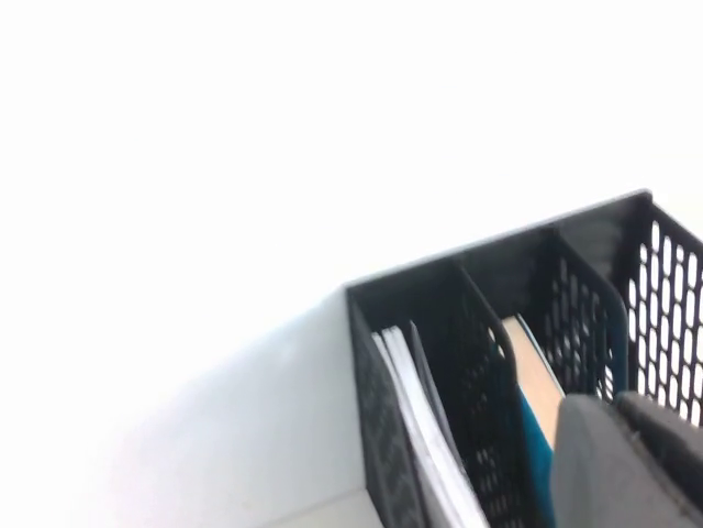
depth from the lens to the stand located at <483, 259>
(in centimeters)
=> ~52.8 centimeters
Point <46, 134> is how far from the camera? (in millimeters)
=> ~360 millimeters
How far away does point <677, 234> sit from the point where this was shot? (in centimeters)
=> ~53.8 centimeters
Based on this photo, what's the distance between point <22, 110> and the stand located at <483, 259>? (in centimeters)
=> ~33.9 centimeters
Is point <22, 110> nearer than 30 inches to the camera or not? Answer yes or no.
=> yes
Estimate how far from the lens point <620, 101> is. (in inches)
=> ~19.7 inches
